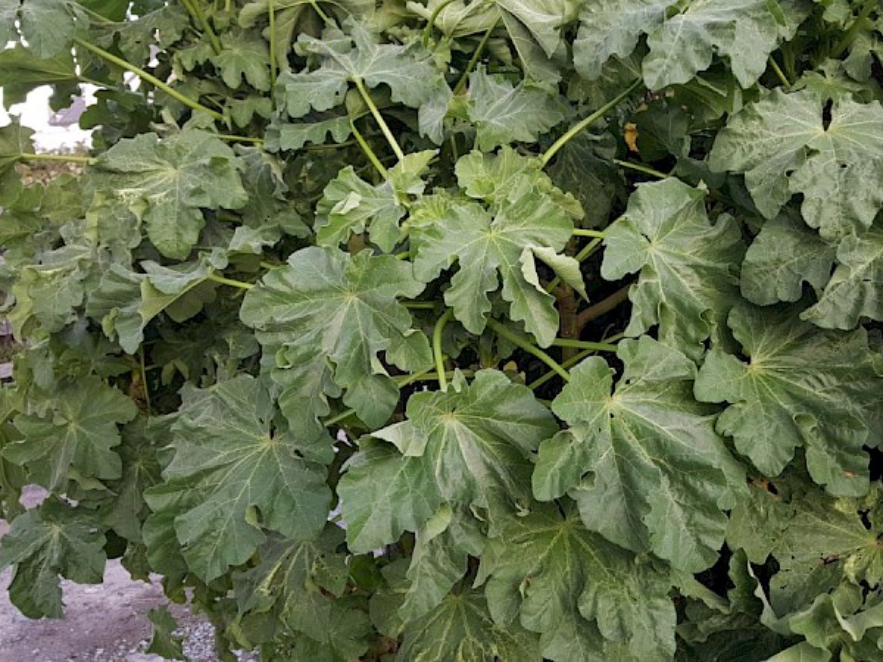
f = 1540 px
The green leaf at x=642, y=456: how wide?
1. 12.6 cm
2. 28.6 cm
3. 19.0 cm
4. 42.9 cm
3
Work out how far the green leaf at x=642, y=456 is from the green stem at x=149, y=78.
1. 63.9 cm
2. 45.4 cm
1
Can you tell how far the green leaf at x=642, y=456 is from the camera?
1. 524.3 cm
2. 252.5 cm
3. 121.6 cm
3
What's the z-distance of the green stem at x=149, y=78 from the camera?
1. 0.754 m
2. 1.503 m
2
